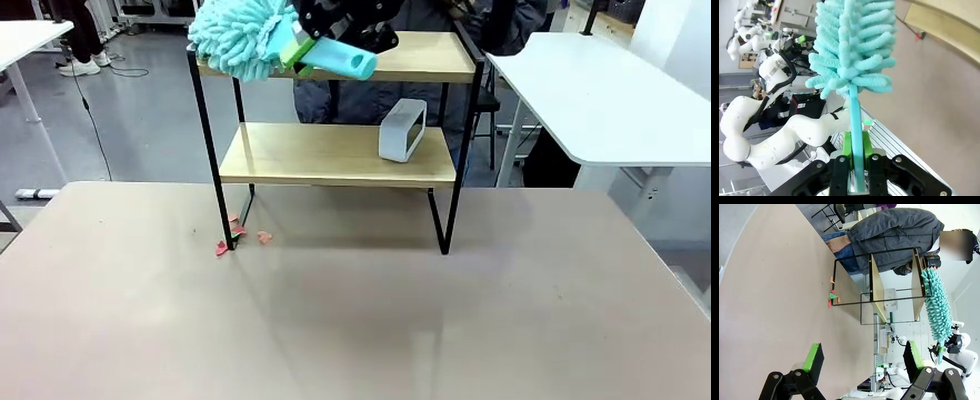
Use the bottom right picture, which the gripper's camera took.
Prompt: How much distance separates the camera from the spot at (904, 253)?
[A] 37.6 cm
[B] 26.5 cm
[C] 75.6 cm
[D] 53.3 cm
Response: C

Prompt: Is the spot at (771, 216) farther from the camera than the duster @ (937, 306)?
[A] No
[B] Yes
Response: A

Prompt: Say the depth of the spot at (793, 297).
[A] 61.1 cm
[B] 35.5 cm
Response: B

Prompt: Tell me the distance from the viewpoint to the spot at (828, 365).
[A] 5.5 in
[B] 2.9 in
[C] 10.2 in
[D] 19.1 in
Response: D

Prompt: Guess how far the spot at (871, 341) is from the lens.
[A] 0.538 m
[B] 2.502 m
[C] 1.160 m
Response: C

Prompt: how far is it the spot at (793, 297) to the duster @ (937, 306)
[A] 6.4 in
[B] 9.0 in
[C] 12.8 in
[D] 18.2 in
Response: D

